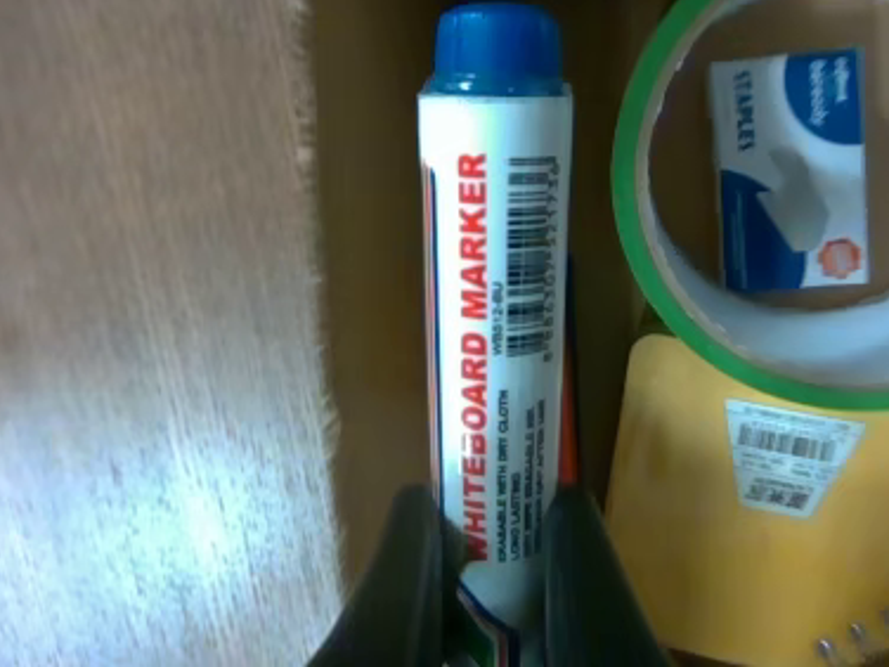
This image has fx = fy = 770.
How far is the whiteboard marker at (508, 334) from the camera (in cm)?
8.4
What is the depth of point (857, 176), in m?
0.17
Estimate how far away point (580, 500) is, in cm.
8.7
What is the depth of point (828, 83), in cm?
16.2
